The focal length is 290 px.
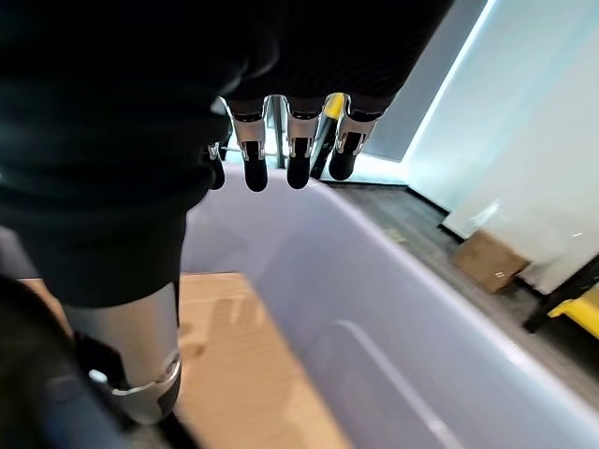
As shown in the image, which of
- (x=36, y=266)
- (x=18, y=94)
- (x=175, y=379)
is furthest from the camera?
(x=175, y=379)

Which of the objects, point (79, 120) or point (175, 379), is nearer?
point (79, 120)

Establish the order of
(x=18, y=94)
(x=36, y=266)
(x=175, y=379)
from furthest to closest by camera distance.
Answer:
(x=175, y=379)
(x=36, y=266)
(x=18, y=94)

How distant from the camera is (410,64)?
7.5cm

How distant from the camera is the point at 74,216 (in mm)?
54

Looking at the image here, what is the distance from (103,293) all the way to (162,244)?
0.017m

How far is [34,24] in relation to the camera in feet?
0.123

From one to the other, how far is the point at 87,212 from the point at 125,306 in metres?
0.027

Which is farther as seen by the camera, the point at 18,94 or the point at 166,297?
the point at 166,297

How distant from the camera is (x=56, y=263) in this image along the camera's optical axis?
2.44 inches

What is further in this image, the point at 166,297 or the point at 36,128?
the point at 166,297

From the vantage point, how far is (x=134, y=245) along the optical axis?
0.064 meters

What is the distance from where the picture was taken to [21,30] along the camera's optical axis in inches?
1.50

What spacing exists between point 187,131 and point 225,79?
0.012 m

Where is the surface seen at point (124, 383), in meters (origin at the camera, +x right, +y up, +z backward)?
(-0.046, -0.041, -0.084)

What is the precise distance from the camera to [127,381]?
0.275 feet

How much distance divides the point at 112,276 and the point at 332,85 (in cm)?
7.2

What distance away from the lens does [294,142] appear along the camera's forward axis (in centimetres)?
15.6

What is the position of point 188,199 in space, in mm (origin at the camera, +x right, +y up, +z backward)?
(-21, 9, -63)

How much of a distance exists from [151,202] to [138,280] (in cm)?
2.1

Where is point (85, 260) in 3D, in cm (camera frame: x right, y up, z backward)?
(-4.2, -0.4, -6.2)

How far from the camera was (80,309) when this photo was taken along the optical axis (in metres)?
0.070
